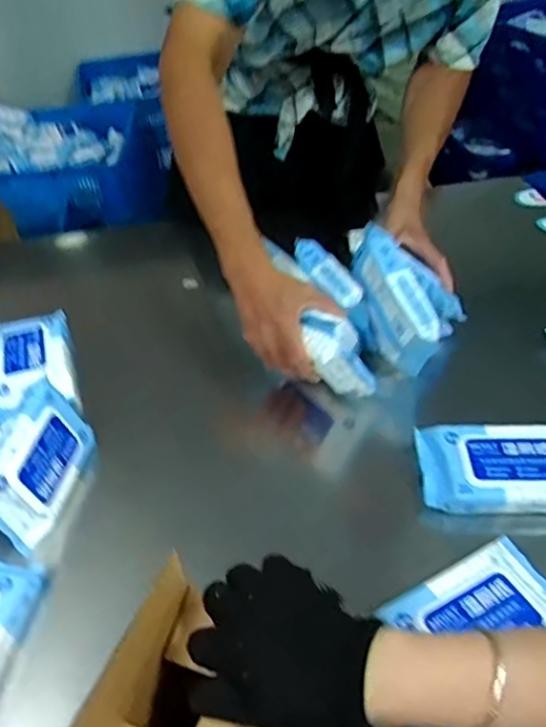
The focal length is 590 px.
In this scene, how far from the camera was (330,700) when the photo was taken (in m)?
0.34

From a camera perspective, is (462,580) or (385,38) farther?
(385,38)

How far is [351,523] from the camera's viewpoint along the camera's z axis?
1287 mm

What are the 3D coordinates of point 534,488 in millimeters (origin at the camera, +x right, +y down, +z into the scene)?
(272, 131, 628)

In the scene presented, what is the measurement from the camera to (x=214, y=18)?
25.80 inches

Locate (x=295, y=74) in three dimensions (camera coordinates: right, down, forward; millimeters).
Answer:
(32, -432, 915)

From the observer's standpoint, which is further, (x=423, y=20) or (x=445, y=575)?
(x=423, y=20)

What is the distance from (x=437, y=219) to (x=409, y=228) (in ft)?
2.03

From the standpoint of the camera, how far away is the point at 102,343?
148.1 centimetres

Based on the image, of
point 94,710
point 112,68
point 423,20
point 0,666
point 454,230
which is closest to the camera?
point 94,710

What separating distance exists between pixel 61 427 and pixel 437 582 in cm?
43.4

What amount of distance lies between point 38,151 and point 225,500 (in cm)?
126.2

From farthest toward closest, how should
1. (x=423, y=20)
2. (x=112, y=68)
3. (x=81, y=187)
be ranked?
(x=112, y=68) → (x=81, y=187) → (x=423, y=20)

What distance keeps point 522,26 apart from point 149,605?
5.668 feet

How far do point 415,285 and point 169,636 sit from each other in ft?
1.64

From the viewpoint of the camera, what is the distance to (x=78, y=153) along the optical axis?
1886 mm

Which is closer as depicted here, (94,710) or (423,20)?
(94,710)

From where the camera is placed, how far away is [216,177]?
69.2cm

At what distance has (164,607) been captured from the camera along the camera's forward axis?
1.353 feet

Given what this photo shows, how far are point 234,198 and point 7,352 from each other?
1.250 feet

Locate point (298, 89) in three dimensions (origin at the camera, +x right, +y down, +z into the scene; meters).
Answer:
(0.036, -0.410, 0.912)

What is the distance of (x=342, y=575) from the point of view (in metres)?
1.35

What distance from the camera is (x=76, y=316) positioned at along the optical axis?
146.8cm
